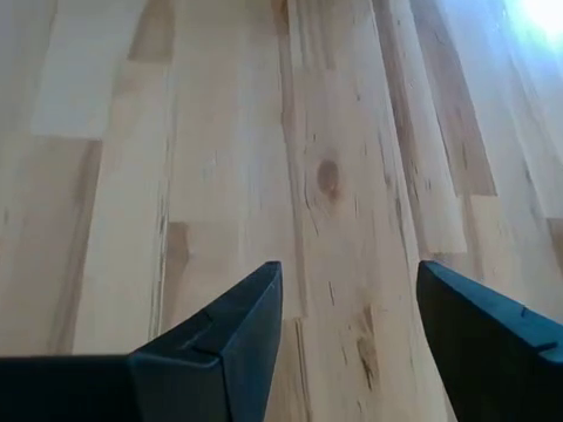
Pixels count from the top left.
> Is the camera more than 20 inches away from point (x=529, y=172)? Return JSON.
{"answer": false}
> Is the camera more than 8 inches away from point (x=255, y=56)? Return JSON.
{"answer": true}
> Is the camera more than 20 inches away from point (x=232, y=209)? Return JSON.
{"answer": false}
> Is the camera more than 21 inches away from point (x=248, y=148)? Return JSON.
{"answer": false}
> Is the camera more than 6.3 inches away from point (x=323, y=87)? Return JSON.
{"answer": true}
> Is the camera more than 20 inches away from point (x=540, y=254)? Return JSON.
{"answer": false}
